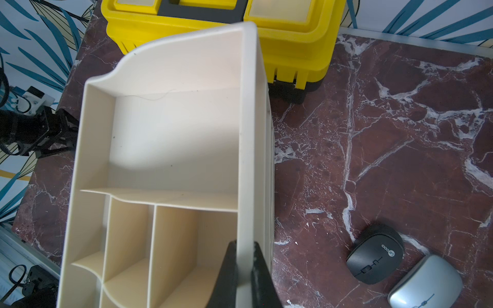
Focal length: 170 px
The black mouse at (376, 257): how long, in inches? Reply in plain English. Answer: The maximum extent of the black mouse at (376, 257) is roughly 4.0 inches.
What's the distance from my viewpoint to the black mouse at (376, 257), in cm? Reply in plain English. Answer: In camera coordinates, the black mouse at (376, 257) has a depth of 28.5 centimeters.
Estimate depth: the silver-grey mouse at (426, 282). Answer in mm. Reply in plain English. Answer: The range from the camera to the silver-grey mouse at (426, 282) is 274 millimeters.
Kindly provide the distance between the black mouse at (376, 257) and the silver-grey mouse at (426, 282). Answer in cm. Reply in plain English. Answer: The straight-line distance between the black mouse at (376, 257) and the silver-grey mouse at (426, 282) is 7.8 centimeters.
